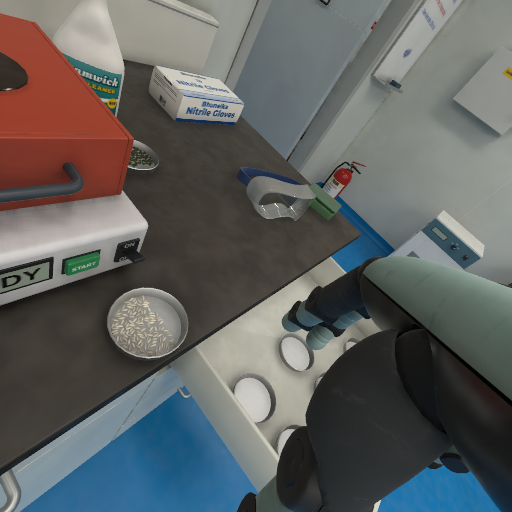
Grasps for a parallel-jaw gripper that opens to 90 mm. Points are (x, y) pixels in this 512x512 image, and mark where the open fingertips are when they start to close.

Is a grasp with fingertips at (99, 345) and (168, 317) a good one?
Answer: Yes

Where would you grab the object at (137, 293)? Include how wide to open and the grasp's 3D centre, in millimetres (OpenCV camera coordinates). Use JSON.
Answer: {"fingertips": [[97, 345], [170, 316]], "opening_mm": 86, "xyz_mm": [-135, 85, 338]}

